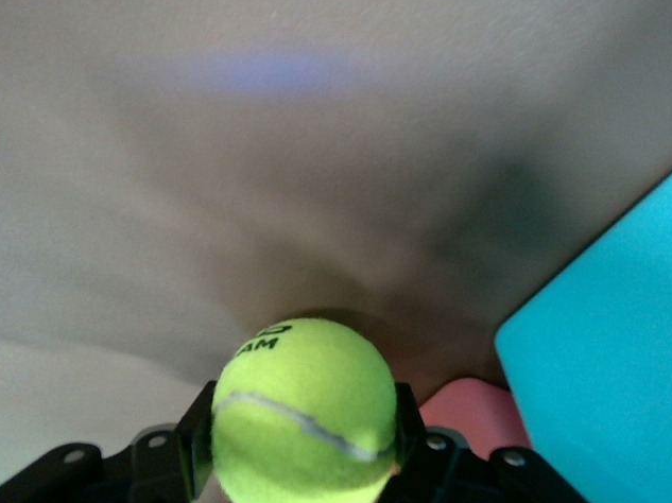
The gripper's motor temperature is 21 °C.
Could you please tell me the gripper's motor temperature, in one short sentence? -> The gripper's motor temperature is 21 °C.
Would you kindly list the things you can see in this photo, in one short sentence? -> I can see a yellow-green tennis ball, black gripper fingers, a bright blue object and a pink object against a pale grey surface.
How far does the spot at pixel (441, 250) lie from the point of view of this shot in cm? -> Its depth is about 14.6cm.
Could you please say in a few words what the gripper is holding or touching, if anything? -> A yellow-green tennis ball
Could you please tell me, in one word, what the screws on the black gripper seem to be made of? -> Metal
